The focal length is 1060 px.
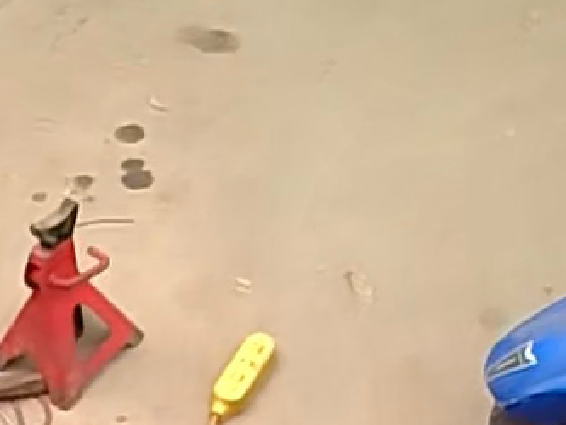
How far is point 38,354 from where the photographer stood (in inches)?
67.16

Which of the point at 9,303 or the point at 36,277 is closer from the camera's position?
the point at 36,277

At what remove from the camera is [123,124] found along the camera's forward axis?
7.417 feet

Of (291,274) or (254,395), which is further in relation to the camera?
(291,274)

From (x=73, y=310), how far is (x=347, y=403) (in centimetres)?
46.2

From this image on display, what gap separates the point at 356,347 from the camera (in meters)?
1.728

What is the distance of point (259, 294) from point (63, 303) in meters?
0.343

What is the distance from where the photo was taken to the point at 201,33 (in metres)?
2.440

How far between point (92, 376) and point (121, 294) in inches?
8.17

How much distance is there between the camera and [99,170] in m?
2.164

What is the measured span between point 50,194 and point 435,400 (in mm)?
909

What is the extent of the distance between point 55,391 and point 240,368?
11.89 inches

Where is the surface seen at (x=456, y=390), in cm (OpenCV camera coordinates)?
(27.2, 27.9, 164.4)

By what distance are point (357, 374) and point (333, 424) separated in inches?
4.01

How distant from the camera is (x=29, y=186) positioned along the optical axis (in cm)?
213.8

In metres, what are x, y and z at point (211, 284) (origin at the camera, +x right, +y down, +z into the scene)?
(-0.127, 0.129, 1.890)

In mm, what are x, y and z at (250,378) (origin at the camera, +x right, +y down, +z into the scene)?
(-52, 268, 1706)

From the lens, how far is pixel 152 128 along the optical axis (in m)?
2.259

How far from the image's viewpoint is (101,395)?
1.708 m

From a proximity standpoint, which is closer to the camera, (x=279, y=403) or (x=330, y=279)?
(x=279, y=403)

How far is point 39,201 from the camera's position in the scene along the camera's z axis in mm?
2113
